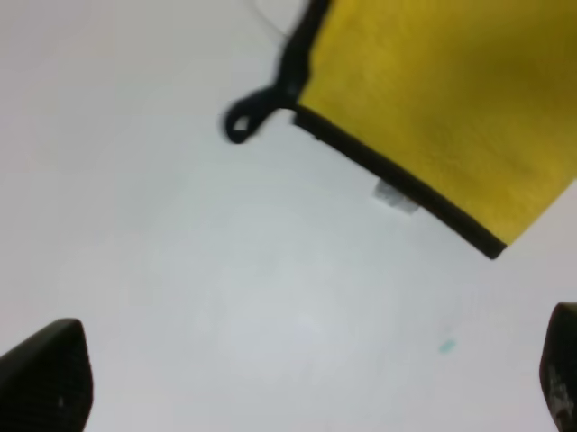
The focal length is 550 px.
Give me the range from the camera to the white tag at (394, 196). (in cm) 30.6
Give me the depth of the surface at (212, 292). (in cm) 34.7
What's the camera depth reading for the surface at (290, 291) in cm? 33.1
Which has more distance from the camera: the surface at (59, 56) or the surface at (363, 319)? surface at (59, 56)
the surface at (261, 240) further than 24 cm from cam yes
